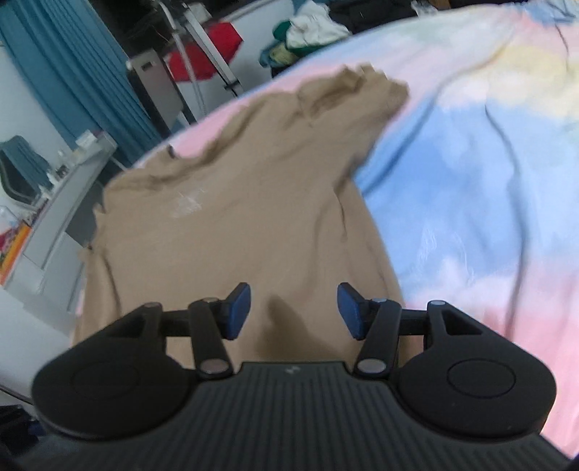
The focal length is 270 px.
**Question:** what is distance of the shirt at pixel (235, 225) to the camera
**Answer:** Around 12.1 inches.

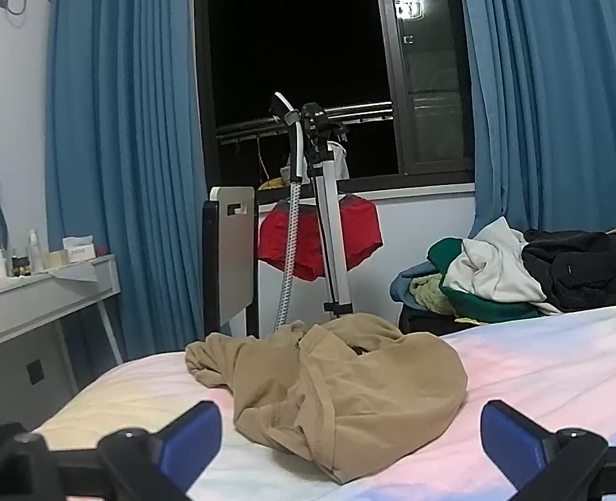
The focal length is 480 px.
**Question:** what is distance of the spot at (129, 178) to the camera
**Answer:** Around 75.2 inches.

